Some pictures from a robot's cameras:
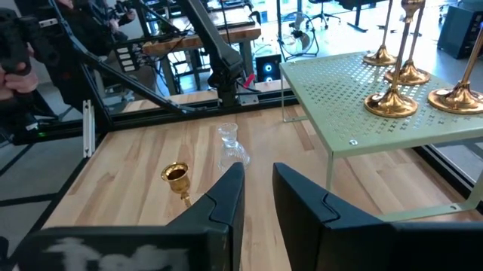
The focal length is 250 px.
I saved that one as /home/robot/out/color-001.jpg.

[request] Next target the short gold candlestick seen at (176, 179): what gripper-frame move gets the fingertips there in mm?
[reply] 82 mm to the left, 89 mm down and 144 mm forward
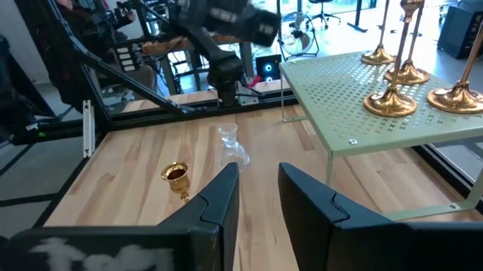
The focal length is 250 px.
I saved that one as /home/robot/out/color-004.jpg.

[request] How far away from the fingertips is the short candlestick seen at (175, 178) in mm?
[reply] around 190 mm
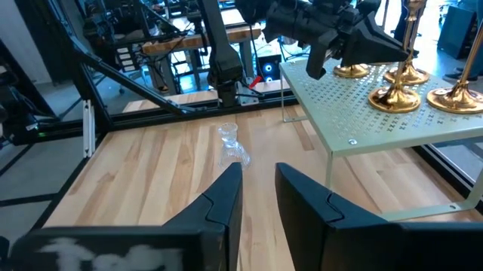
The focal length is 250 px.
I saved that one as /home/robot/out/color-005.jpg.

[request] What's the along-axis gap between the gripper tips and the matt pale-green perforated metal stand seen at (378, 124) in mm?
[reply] around 210 mm
